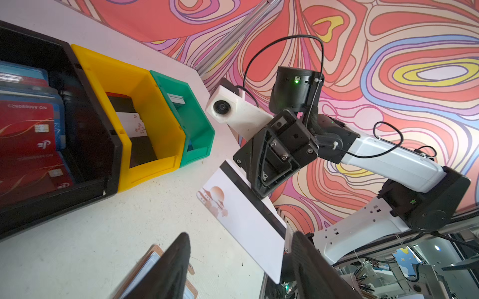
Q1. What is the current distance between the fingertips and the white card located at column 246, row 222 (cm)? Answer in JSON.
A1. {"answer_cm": 3.2}

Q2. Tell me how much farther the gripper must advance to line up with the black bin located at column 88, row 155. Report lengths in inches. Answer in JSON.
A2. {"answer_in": 4.7}

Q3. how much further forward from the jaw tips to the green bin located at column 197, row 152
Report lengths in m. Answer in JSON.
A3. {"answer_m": 0.272}

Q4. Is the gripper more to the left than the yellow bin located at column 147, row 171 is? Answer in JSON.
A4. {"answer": false}

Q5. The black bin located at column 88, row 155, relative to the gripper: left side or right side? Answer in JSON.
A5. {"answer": "left"}

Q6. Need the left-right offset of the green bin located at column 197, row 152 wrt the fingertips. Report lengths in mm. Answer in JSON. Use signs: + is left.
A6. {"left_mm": 98}

